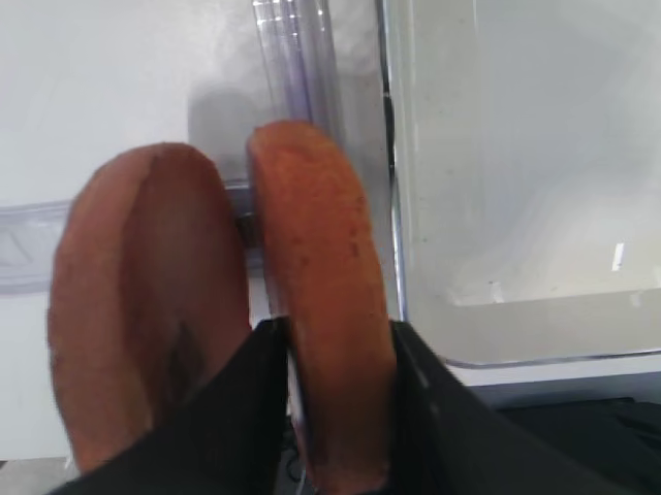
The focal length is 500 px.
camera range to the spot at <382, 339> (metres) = 0.091
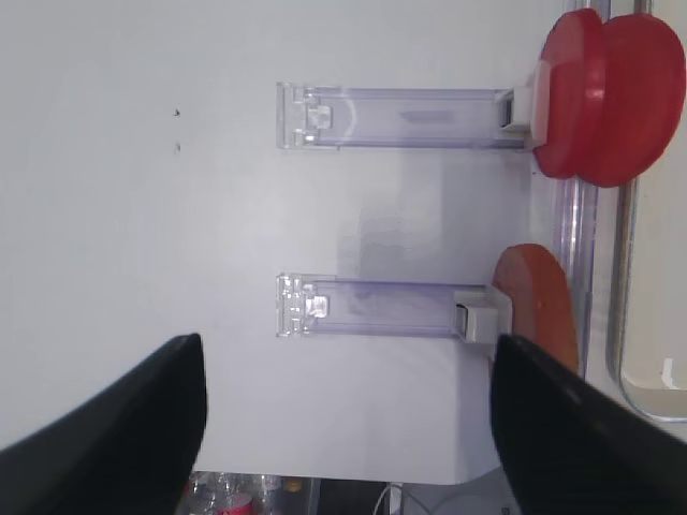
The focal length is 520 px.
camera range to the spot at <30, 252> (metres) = 0.332
